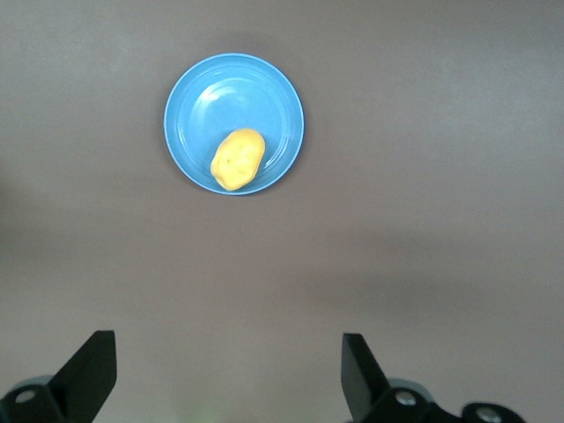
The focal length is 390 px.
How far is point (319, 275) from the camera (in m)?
0.62
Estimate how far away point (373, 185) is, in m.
0.59
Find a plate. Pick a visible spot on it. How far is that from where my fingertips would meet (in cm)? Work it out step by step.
Where the fingertips would meet: pixel (232, 341), depth ≈ 16.4 cm
Plate: pixel (231, 91), depth ≈ 56.1 cm
Forward = object depth − fingertip depth = 56.1 − 16.4 = 39.7 cm
Right of the fingertips ≈ -2.7 cm
Down from the fingertips ≈ -22.1 cm
Straight-line distance = √(forward² + right² + down²) = √(39.7² + (-2.7)² + (-22.1)²) = 45.5 cm
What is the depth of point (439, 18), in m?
0.55
